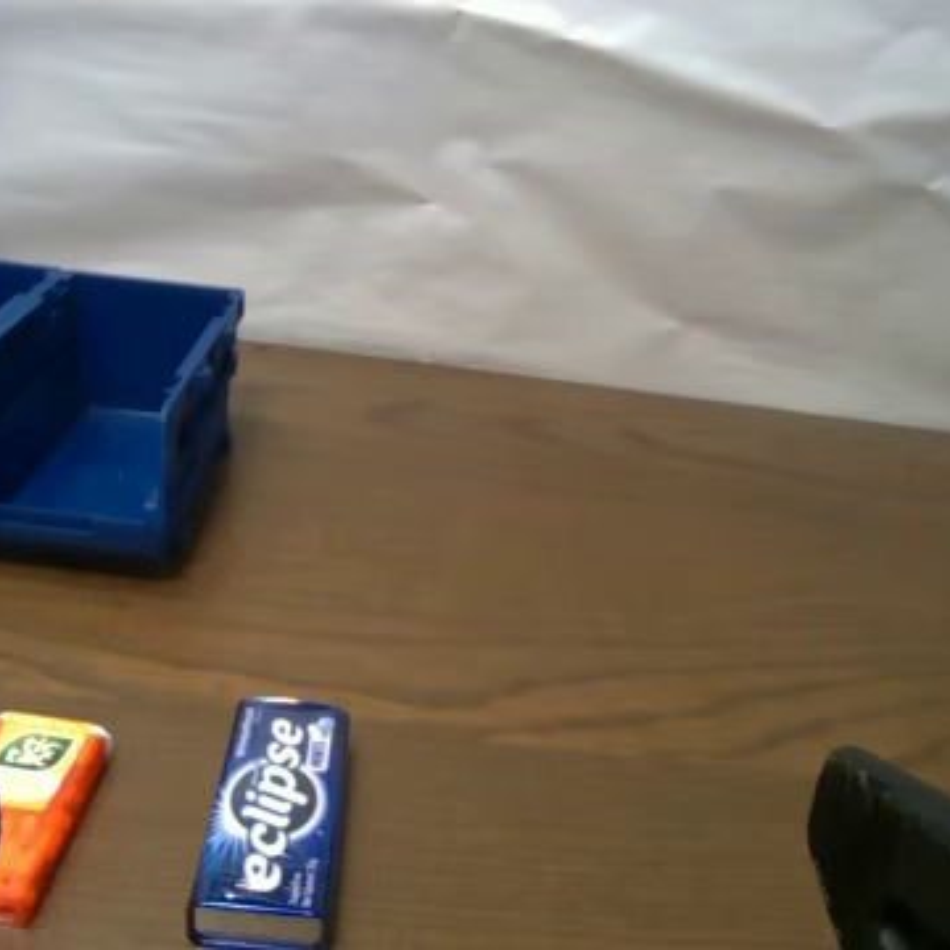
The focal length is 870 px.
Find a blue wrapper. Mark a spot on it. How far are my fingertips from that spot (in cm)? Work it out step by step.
Where the fingertips would meet: at (411, 748), depth ≈ 9.9 cm
Blue wrapper: at (265, 885), depth ≈ 23.5 cm
Ahead = object depth - fingertip depth = 23.5 - 9.9 = 13.6 cm
Right of the fingertips ≈ -3.9 cm
Down from the fingertips ≈ 7.9 cm
Total distance = √(ahead² + right² + down²) = √(13.6² + (-3.9)² + 7.9²) = 16.2 cm
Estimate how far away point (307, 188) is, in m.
0.547
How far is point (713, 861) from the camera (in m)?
0.290
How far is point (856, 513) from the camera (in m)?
0.516
